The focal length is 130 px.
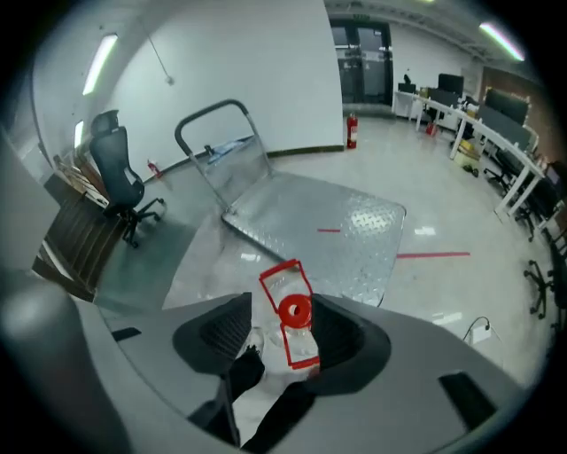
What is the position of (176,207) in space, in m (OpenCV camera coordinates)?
(-1.233, -0.244, 1.317)

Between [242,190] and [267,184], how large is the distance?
0.221m

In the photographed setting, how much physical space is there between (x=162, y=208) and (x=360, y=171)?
2.399 meters

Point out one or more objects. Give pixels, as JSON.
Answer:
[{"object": "red cap", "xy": [295, 309]}]

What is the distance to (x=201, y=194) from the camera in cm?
130.2

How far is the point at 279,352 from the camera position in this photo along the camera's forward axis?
0.471m

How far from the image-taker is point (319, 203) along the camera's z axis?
0.769m

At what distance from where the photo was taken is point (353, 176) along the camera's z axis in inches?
44.33

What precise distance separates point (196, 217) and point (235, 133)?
120.6 cm

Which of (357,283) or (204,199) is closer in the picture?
(357,283)

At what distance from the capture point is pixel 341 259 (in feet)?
1.799

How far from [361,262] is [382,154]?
1.543m

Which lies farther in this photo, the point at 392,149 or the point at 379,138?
the point at 379,138

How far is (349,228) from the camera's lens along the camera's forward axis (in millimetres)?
621

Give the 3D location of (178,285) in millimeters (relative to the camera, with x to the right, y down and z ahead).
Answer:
(-633, 343, 661)

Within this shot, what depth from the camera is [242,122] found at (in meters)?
1.348

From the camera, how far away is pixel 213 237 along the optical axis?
884mm

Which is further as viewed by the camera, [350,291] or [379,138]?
[379,138]
